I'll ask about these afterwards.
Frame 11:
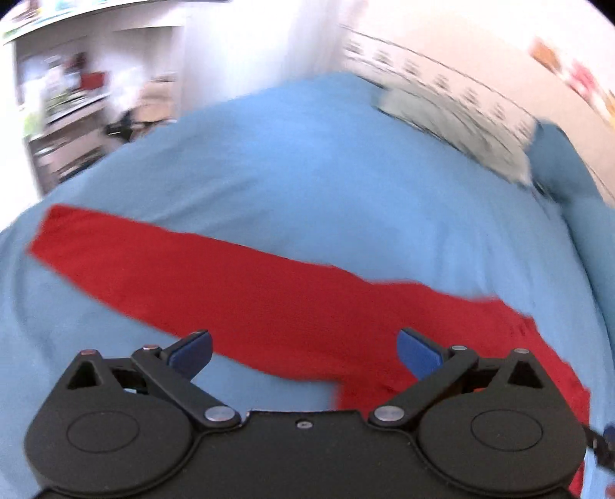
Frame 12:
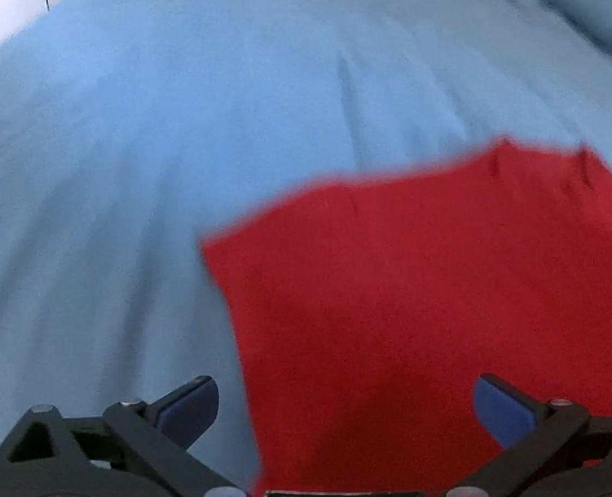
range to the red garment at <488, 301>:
7.3in
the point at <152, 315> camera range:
7.3in
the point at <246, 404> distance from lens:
6.2in
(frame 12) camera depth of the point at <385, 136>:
11.7in
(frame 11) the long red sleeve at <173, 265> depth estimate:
11.4in
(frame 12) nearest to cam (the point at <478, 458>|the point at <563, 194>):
the point at <478, 458>
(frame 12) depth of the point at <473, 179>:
10.0in
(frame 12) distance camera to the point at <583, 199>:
9.8in
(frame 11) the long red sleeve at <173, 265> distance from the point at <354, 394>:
9.1in
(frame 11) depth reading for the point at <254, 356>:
10.1in
